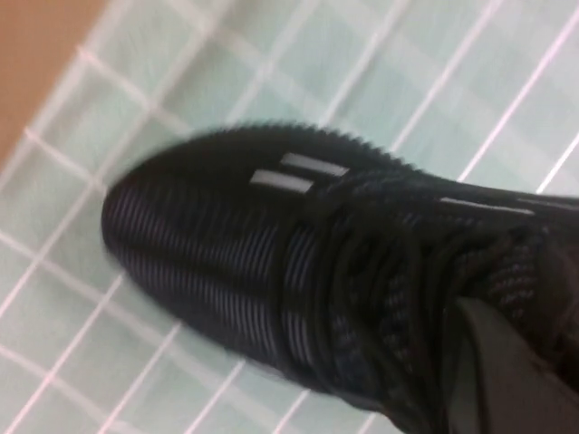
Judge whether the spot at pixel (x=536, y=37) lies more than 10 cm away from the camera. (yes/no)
yes

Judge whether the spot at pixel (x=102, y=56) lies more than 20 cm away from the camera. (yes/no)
yes

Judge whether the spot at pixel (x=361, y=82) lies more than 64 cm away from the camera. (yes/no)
no

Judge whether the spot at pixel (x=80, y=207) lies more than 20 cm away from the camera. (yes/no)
yes

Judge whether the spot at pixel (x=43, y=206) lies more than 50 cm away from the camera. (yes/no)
no

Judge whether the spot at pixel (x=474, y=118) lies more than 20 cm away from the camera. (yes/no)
yes

